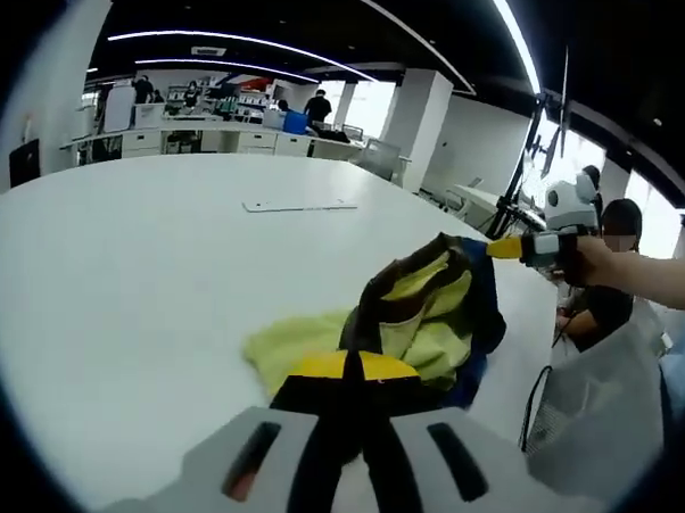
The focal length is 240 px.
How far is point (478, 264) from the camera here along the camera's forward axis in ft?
0.803

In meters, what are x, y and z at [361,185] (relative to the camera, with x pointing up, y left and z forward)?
(0.258, -0.068, 0.851)

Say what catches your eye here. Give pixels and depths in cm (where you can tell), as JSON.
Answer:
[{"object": "white table", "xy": [147, 279], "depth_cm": 22.5}, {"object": "garment", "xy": [426, 308]}, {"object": "thin flat strip", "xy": [299, 205], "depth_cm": 53.5}]

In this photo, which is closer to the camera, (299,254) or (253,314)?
(253,314)

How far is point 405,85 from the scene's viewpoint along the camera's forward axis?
3.724 metres

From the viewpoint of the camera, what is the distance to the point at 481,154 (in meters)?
4.018

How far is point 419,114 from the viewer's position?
3692mm

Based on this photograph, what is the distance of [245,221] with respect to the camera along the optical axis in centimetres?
41.1

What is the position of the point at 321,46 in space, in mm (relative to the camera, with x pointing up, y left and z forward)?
(4366, 487, 3543)

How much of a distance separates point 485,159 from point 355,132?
8.928 ft

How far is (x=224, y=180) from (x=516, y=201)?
1.090 m

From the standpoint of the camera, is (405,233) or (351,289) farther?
(405,233)

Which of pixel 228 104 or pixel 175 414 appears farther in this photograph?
pixel 228 104

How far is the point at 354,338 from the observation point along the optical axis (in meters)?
0.135

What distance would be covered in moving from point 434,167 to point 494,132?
164.5 centimetres

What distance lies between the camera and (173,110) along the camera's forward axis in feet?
10.727

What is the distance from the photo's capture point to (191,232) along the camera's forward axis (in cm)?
33.4

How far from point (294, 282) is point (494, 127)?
5.347 m
